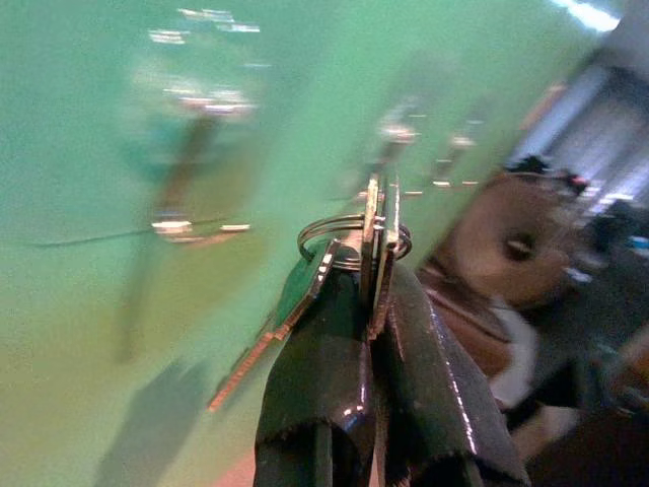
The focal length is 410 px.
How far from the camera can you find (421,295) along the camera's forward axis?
0.077 metres

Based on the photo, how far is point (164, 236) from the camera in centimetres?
9.5

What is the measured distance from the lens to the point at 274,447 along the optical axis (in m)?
0.060

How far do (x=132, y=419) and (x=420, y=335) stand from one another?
5.09 inches

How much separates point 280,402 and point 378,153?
0.387 ft

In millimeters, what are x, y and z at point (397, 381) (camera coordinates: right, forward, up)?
(10, 63, -20)

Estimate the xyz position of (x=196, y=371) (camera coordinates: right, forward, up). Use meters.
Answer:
(-0.055, 0.168, -0.050)

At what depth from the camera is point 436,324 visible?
7.0 cm

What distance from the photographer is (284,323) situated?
0.255 ft

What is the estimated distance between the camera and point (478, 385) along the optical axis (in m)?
0.064

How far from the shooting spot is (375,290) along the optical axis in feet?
0.238

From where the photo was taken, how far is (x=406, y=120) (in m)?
0.162

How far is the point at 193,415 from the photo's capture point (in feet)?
0.665

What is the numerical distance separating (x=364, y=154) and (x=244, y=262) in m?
0.058

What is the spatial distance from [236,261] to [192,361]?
54 mm

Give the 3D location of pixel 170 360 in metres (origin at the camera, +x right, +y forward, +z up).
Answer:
(-0.055, 0.142, -0.039)
